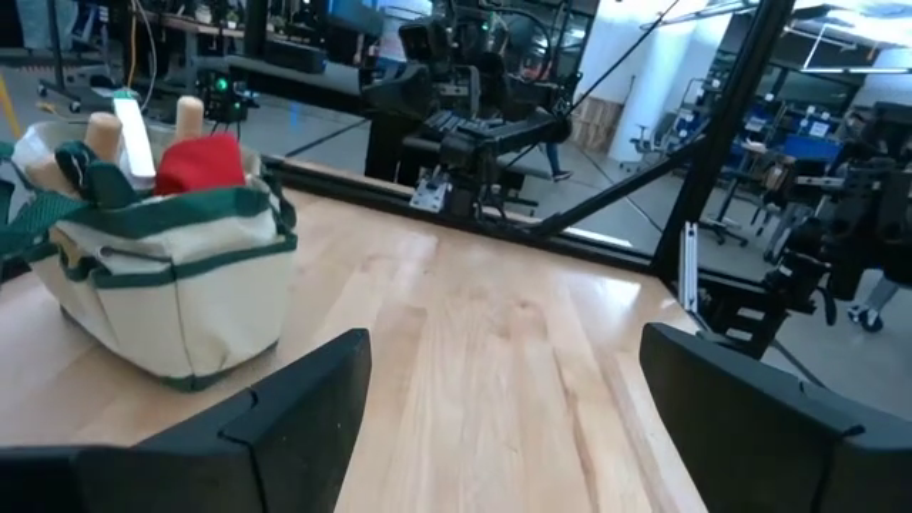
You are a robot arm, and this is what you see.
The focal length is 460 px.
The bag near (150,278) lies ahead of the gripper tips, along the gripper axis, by 15 centimetres.
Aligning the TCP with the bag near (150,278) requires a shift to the left.
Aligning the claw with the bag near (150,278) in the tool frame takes 19 centimetres left and 4 centimetres down.
